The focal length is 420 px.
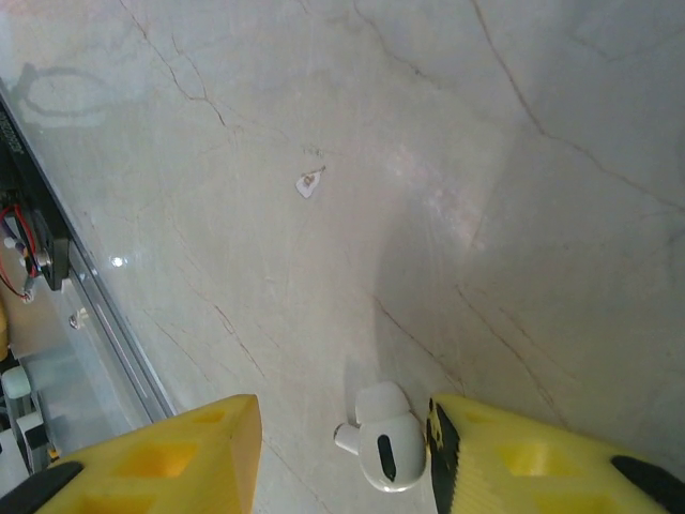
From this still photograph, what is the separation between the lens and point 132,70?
153mm

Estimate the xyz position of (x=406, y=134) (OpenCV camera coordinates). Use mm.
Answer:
(13, -24, 81)

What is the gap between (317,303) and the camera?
11.2 cm

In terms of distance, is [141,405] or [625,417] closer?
[625,417]

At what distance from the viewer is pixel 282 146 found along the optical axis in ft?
0.349

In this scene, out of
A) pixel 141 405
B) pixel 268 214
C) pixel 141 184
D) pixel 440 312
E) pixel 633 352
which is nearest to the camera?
pixel 633 352

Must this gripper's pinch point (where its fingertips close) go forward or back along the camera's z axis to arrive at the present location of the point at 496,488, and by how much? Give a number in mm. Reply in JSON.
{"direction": "back", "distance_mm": 36}

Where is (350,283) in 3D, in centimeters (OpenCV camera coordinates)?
(0.3, 0.6, 10.1)

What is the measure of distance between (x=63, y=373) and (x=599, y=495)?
474mm

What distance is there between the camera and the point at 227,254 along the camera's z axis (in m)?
0.138

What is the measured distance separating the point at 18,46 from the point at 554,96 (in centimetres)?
30.3

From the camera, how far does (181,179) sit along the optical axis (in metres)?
0.148

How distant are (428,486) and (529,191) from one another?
7.4 centimetres

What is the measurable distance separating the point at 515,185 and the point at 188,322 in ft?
0.471

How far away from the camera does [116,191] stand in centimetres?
19.4

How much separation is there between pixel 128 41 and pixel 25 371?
0.670m

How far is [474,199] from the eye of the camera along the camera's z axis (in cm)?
7.4

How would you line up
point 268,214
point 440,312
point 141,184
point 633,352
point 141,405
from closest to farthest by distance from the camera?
1. point 633,352
2. point 440,312
3. point 268,214
4. point 141,184
5. point 141,405

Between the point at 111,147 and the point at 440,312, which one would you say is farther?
the point at 111,147

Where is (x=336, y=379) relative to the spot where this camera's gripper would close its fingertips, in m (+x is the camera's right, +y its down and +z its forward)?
(-0.002, -0.002, 0.022)

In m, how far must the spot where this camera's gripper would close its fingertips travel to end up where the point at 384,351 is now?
0.018

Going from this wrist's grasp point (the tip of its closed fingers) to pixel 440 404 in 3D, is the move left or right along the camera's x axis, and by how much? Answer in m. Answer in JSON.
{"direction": "right", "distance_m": 0.019}

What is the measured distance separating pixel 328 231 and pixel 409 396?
0.142ft

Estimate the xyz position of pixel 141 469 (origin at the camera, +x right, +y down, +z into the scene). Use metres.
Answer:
(-0.033, 0.035, 0.070)

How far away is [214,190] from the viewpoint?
0.134 metres

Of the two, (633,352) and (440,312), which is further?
(440,312)

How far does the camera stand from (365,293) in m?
0.099
